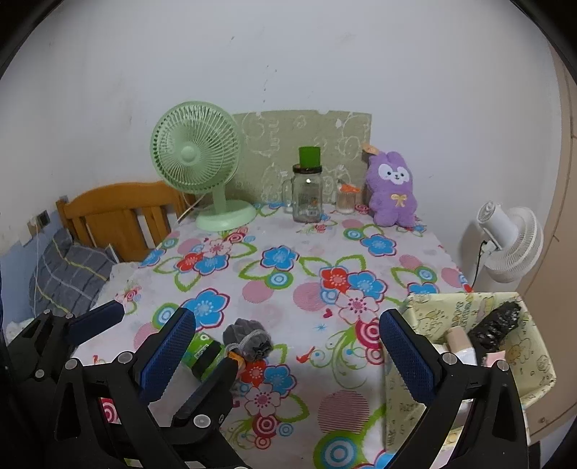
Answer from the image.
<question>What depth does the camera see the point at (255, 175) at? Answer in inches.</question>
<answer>25.9 inches.</answer>
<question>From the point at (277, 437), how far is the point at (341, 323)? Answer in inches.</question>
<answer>7.1 inches.</answer>
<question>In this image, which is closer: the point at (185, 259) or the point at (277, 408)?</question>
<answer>The point at (277, 408).</answer>
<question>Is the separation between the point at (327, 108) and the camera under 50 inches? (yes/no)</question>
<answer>Yes.</answer>
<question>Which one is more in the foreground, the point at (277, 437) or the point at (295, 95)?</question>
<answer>The point at (277, 437).</answer>
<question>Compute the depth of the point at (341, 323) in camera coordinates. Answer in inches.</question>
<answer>11.9 inches.</answer>
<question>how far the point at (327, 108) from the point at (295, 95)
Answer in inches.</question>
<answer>3.7 inches.</answer>
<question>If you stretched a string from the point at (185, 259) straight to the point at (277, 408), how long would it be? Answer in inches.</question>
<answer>14.3 inches.</answer>
